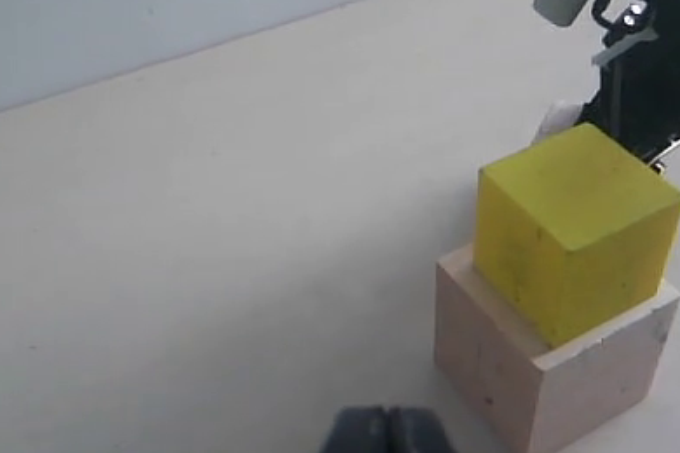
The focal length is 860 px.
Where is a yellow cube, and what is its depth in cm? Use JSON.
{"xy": [576, 225], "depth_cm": 33.0}
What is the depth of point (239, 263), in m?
0.51
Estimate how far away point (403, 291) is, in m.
0.49
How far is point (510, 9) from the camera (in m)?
0.72
